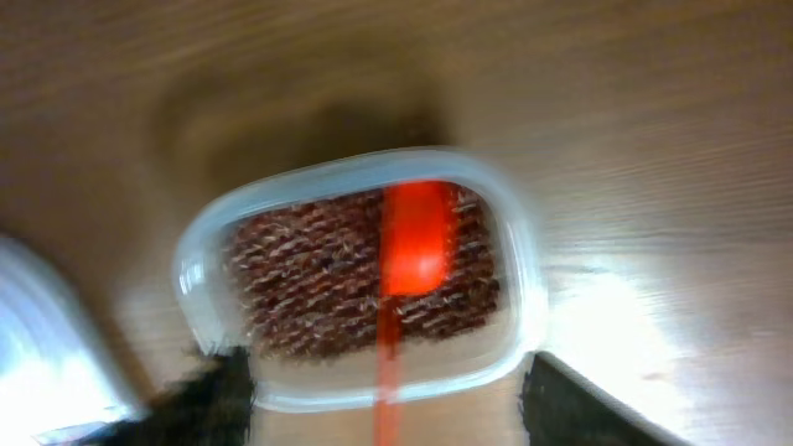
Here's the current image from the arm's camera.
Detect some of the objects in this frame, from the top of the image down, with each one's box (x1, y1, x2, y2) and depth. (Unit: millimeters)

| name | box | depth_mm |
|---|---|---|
| clear plastic container | [173, 150, 548, 413] | 198 |
| red spoon | [375, 181, 456, 446] | 190 |
| brown granular food | [226, 185, 499, 359] | 209 |

